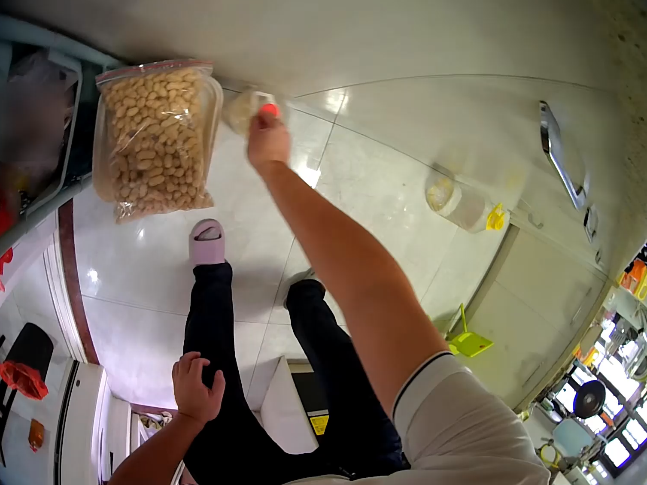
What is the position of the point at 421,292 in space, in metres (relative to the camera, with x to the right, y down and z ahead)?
(0.519, 0.267, 1.310)

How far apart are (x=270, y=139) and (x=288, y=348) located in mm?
982

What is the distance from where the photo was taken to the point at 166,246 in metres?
0.745

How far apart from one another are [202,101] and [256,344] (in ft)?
3.249

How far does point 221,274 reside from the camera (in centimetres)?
76.6

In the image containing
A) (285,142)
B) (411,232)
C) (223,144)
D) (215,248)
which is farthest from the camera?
(411,232)

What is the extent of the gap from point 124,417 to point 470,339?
6.397 feet

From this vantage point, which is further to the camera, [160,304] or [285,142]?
[160,304]

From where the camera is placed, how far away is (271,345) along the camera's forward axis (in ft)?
3.591

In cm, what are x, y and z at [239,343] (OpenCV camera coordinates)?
(-39.4, 47.6, 113.1)

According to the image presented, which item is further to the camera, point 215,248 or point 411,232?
point 411,232

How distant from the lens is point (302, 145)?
30.77 inches

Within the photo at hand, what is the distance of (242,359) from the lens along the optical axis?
112.4cm

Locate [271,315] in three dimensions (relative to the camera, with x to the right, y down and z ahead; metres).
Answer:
(-0.208, 0.293, 1.011)

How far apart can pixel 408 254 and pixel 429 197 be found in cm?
27.1

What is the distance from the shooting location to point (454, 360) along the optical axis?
21.3 centimetres

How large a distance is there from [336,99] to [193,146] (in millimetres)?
509

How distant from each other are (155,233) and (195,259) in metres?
0.165

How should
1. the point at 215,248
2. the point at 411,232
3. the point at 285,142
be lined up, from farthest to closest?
the point at 411,232 → the point at 215,248 → the point at 285,142

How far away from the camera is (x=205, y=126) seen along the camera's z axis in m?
0.418

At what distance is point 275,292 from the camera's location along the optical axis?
3.174 ft

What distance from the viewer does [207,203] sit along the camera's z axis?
17.86 inches

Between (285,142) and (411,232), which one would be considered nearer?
(285,142)
